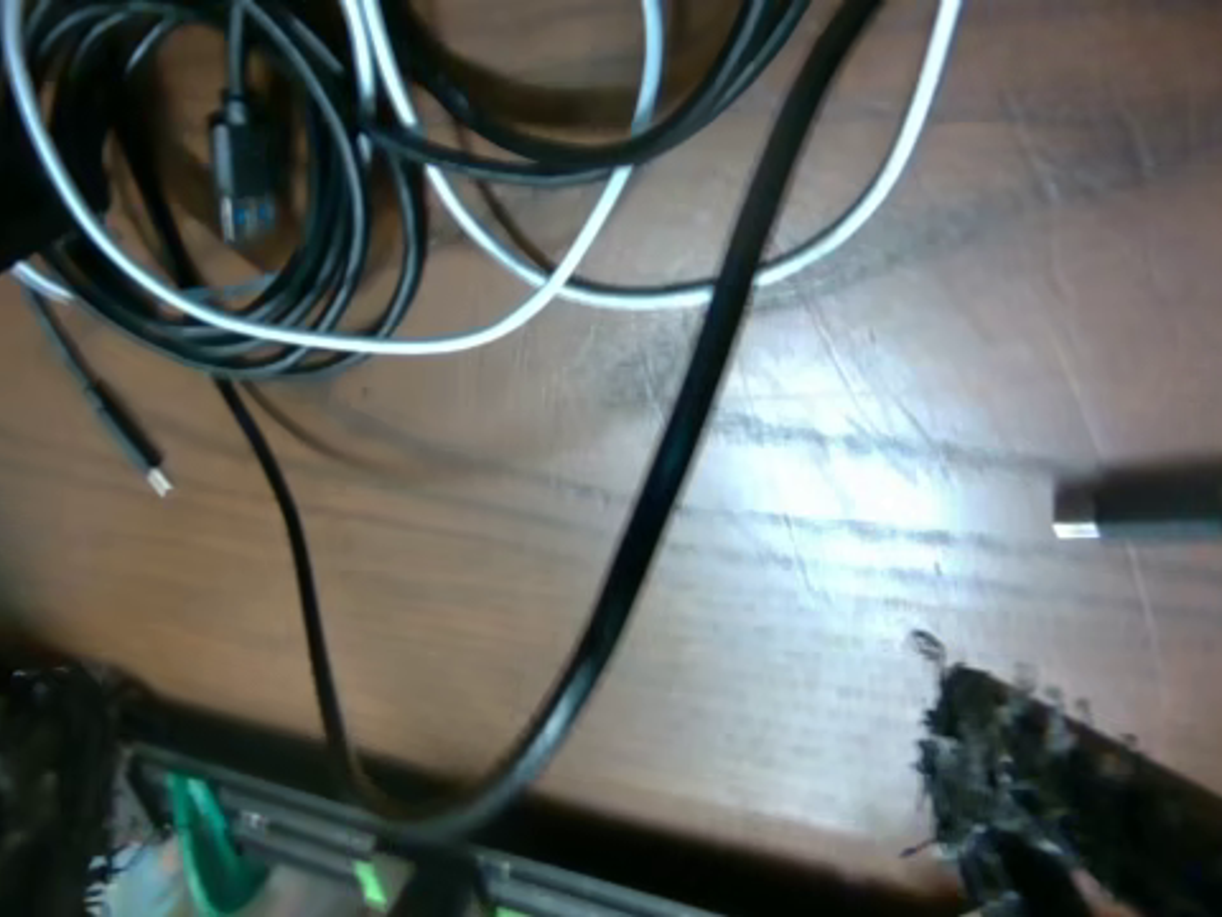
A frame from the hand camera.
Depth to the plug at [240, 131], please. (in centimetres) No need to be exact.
18
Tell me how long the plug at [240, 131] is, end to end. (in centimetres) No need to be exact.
3
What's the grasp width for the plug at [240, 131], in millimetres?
15
